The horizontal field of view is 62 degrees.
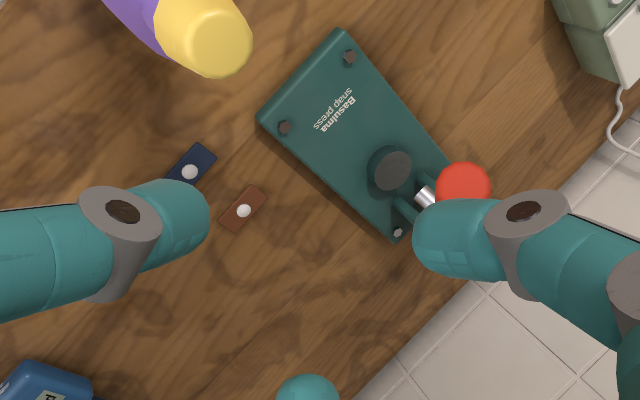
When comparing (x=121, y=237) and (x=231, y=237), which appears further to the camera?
(x=231, y=237)

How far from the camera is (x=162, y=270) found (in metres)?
0.516

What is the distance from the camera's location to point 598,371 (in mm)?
590

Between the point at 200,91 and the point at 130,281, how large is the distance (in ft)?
1.131

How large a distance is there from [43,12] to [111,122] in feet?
0.302

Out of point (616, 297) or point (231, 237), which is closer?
point (616, 297)

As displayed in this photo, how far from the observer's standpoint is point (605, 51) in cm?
56.1

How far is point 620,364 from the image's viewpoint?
3.36 inches

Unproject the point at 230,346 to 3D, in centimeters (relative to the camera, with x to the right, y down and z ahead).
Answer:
(-10.1, 16.5, 60.4)

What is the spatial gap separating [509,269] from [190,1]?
13.4cm

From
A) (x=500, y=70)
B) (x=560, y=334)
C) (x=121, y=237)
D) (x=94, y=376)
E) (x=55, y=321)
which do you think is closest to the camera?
(x=121, y=237)

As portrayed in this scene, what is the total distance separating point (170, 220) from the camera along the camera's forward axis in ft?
0.435

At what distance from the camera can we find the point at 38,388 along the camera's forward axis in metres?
0.486

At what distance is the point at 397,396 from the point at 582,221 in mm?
660

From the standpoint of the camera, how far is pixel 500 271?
0.430ft

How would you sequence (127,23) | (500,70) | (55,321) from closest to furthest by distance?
(127,23) < (55,321) < (500,70)

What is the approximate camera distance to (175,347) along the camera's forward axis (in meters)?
0.570

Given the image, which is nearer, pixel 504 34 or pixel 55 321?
pixel 55 321

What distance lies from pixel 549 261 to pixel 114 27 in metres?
0.376

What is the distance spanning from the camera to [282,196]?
0.536m

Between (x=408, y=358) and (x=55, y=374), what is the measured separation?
44.2cm

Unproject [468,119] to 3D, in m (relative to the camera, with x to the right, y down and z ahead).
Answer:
(0.165, -0.089, 0.595)

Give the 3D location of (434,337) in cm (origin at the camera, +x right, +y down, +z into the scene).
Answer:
(15.6, 18.8, 73.1)
